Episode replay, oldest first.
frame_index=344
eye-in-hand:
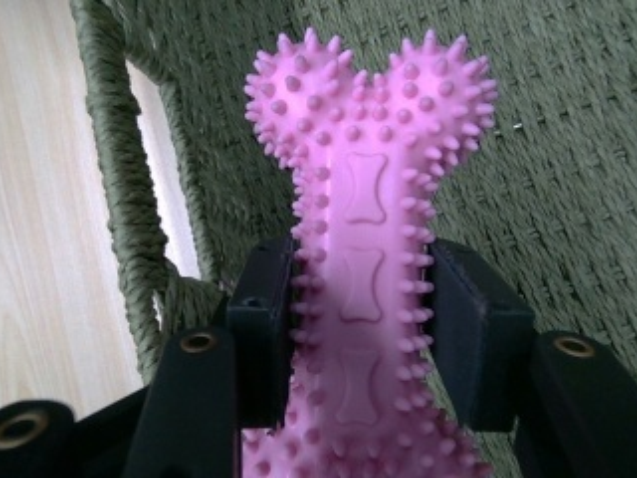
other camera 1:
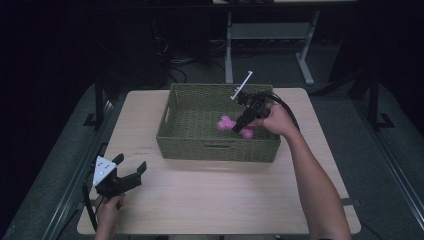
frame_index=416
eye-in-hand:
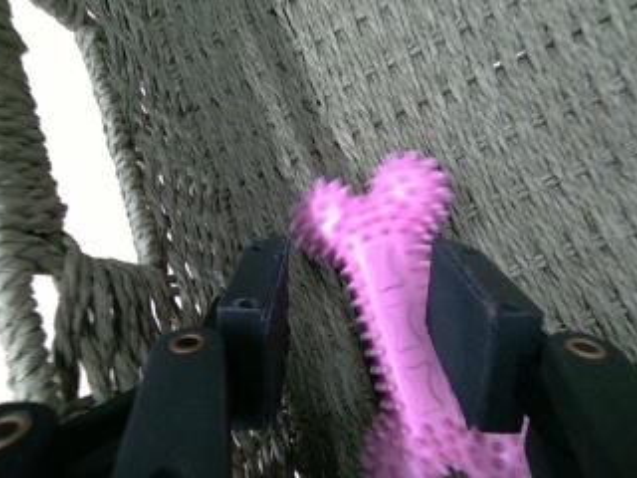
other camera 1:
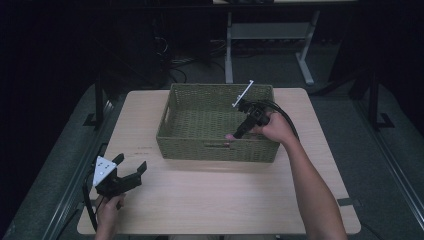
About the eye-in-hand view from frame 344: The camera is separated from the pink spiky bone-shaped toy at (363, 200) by 0.08 m.
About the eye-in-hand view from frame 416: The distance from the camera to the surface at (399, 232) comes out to 0.14 m.
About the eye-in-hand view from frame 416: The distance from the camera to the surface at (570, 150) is 0.16 m.
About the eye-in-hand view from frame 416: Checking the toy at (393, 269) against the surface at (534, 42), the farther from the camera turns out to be the surface at (534, 42).
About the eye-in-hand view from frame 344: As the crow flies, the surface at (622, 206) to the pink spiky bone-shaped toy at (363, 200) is 0.17 m.
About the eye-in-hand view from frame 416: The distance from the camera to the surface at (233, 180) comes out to 0.19 m.
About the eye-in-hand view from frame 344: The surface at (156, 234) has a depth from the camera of 0.12 m.
